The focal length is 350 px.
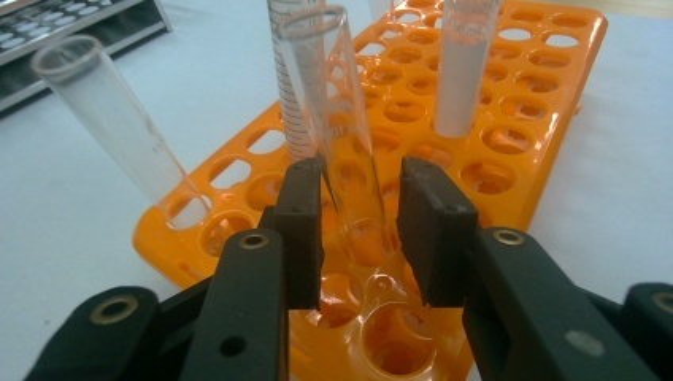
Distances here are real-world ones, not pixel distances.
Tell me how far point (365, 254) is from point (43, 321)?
0.16 meters

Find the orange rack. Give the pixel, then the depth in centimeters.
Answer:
[507, 170], 12.6 centimeters

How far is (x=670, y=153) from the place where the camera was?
0.18 metres

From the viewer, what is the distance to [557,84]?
0.506ft

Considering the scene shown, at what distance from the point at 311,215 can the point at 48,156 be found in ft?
0.90

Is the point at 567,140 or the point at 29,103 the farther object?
the point at 29,103

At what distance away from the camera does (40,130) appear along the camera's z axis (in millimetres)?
275

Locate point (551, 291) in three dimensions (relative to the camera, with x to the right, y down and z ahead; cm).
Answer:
(3.5, 1.7, 5.6)

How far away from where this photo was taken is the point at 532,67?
166 millimetres

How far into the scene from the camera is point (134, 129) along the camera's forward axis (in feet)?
0.31

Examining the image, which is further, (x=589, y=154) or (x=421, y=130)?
(x=589, y=154)

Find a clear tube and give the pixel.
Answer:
(342, 126)

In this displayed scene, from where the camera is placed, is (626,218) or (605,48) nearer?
(626,218)

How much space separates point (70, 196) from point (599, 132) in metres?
0.33

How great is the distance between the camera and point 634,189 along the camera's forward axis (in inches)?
6.78

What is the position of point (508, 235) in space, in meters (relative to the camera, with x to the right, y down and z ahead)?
(0.037, 0.010, 0.073)

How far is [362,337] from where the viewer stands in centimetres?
9.3

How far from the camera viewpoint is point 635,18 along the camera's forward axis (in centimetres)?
27.8

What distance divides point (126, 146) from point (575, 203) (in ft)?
0.64
